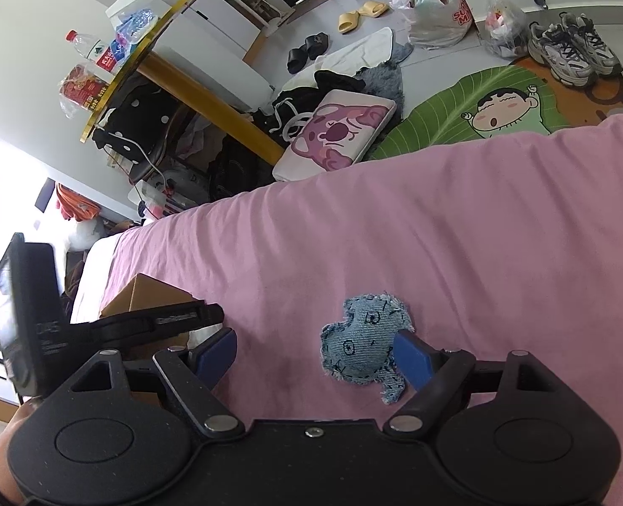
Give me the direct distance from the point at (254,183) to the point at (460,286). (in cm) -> 100cm
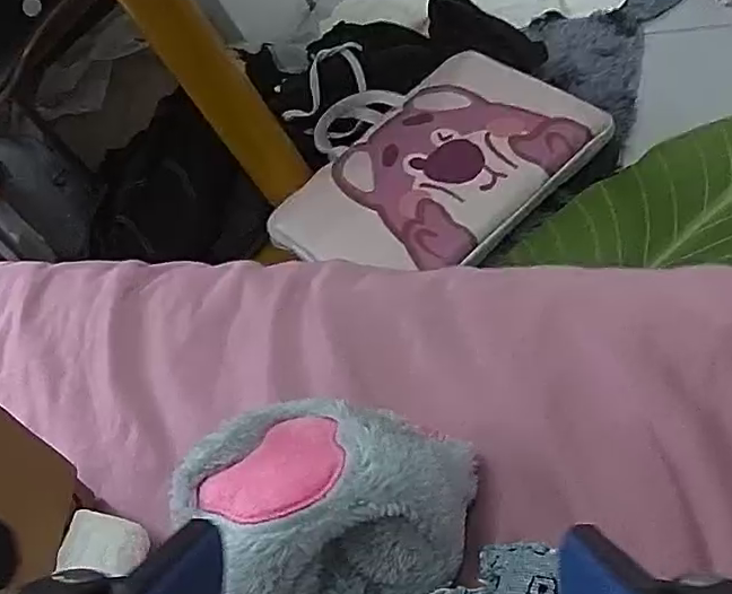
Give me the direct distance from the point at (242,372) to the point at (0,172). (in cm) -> 111cm
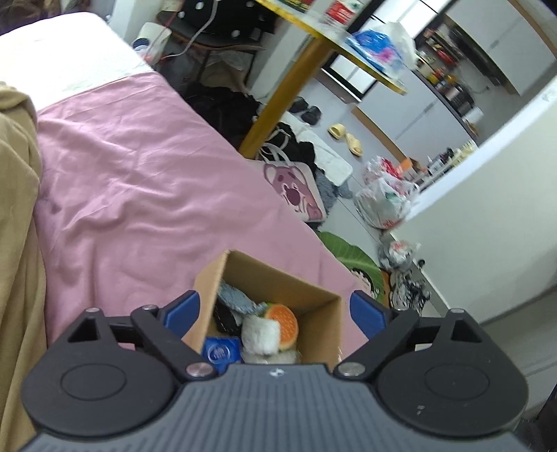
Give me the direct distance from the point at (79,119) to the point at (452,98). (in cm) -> 260cm
